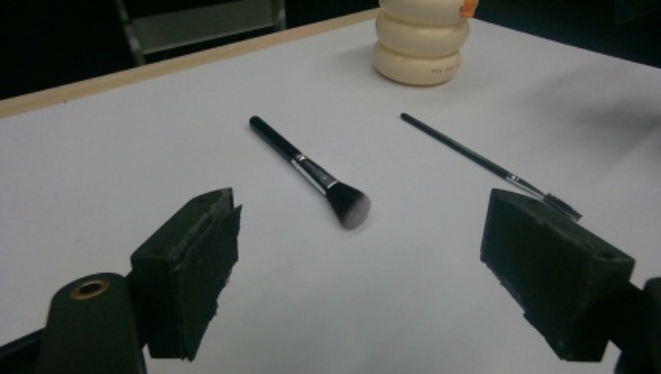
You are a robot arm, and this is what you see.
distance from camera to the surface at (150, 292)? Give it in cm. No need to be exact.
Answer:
About 6 cm.
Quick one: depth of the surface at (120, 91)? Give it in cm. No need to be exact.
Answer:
About 35 cm.
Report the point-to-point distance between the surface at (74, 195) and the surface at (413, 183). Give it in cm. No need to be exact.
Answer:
About 25 cm.
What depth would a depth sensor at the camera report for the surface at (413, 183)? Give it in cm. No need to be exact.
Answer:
About 26 cm.
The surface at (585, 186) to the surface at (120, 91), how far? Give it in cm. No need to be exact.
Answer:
About 44 cm.
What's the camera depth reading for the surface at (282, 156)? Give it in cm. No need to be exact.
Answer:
About 28 cm.
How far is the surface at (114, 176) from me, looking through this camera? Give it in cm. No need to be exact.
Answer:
About 25 cm.
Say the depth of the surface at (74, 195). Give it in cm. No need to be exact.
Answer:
About 24 cm.
